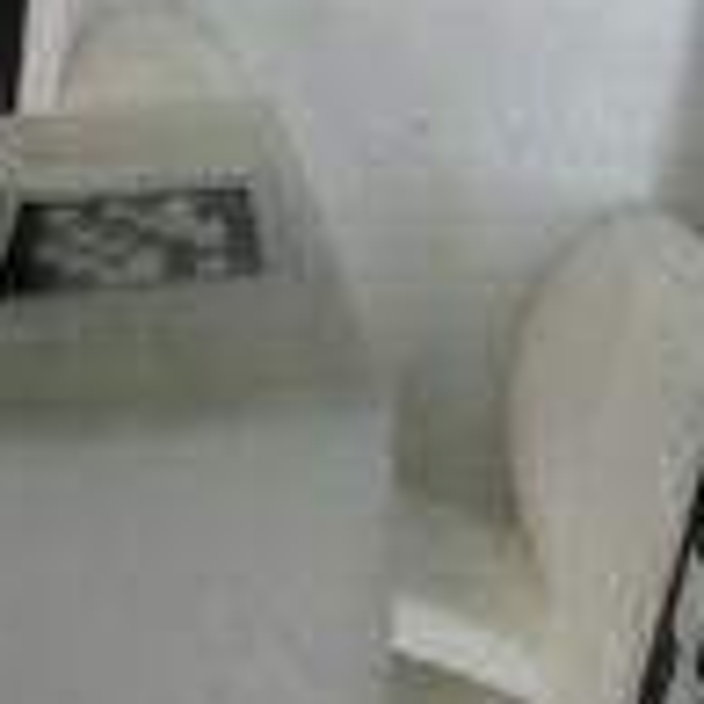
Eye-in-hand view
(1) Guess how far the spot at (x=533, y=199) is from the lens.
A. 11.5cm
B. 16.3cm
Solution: B
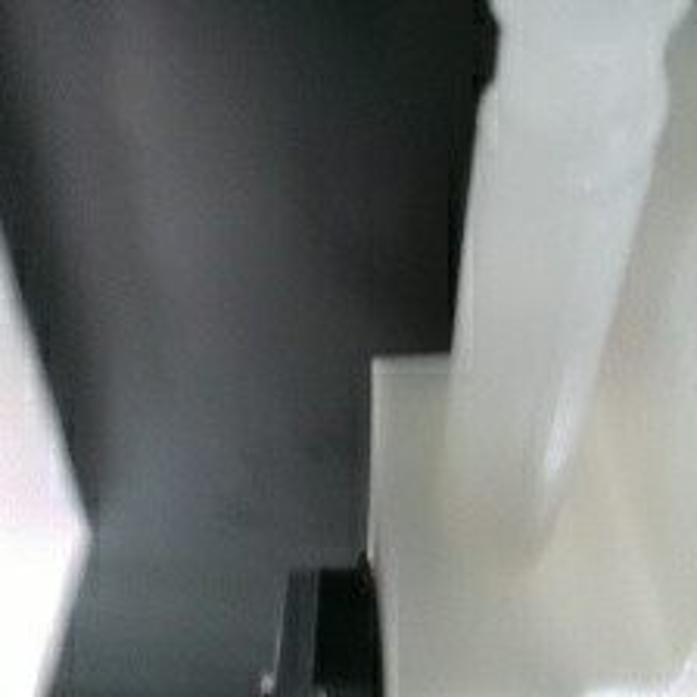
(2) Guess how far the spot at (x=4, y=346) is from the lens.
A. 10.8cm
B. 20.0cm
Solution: A
